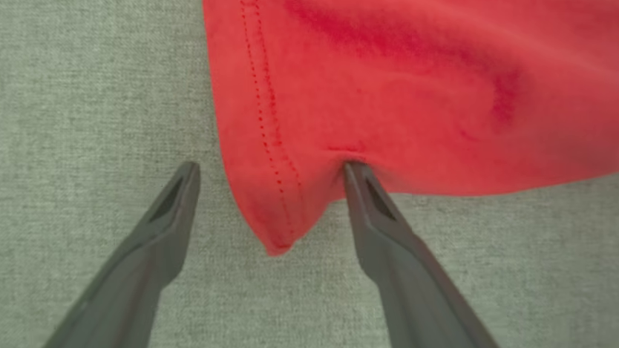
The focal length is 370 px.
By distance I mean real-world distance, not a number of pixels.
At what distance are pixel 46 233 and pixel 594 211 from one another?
0.188 metres

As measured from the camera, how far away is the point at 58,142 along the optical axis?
0.352ft

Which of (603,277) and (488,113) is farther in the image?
(603,277)

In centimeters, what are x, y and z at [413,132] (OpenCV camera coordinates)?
(3.2, -1.3, 11.8)

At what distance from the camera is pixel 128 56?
0.362 ft

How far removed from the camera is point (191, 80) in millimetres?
113

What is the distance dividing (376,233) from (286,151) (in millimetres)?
38

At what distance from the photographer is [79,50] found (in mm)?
108

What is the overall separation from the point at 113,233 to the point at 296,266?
0.059 metres

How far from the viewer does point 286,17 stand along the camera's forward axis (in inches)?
4.48

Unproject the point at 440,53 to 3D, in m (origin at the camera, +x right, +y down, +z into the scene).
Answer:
(0.042, -0.039, 0.118)

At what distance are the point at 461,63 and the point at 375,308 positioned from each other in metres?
0.083

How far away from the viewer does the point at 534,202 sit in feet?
0.449

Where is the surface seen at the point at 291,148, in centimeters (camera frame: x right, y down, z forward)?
(-0.6, -0.8, 10.8)

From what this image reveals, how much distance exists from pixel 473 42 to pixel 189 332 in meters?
0.127

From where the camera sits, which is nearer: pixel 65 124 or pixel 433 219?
pixel 65 124

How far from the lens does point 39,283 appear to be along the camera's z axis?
0.108m

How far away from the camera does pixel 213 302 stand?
0.117 m

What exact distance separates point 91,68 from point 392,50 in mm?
99

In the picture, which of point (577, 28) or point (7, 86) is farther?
point (577, 28)

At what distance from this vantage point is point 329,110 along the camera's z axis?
0.115m
